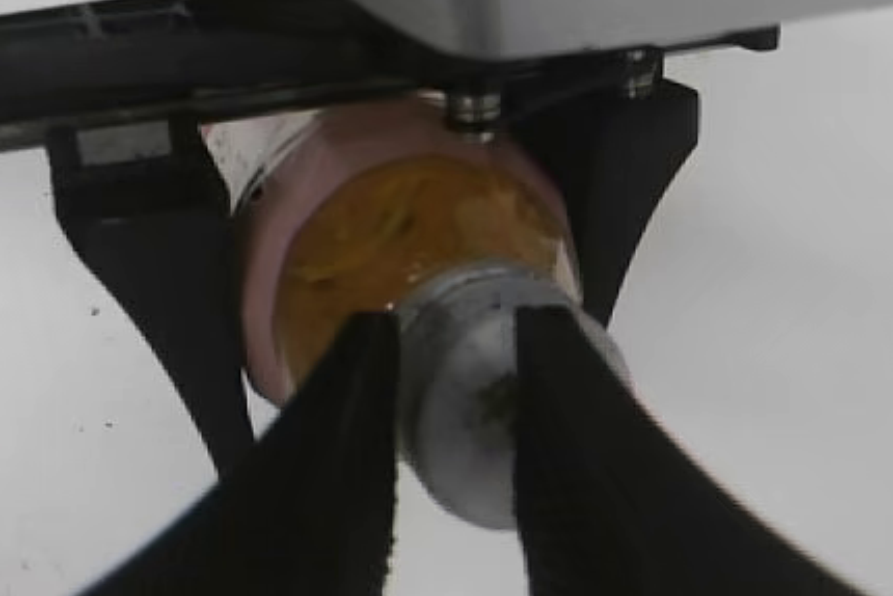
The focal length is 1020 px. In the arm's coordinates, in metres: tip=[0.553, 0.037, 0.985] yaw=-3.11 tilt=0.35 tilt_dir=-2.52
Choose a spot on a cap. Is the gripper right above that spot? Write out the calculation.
Cap: pixel (470, 414)
Spot straight below the gripper: (462, 391)
Offset right in the picture ~ -0.002 m
Offset up in the picture ~ 0.001 m
Picture right, in the arm's axes = (cos(yaw), sin(yaw)) = (cos(-3.11), sin(-3.11)) = (-1.000, -0.032)
Picture up, in the arm's axes = (-sin(yaw), cos(yaw)) = (0.032, -1.000)
Move = offset right * picture right + offset up * picture up = -0.002 * (-1.000, -0.032) + 0.001 * (0.032, -1.000) = (0.002, -0.001) m
Target = tip + move = (0.553, 0.037) + (0.002, -0.001) = (0.555, 0.036) m
Distance to move = sqrt(0.002**2 + (-0.001)**2) = 0.002 m
Lined up (within 0.02 m)? 0.002 < 0.02, so yes
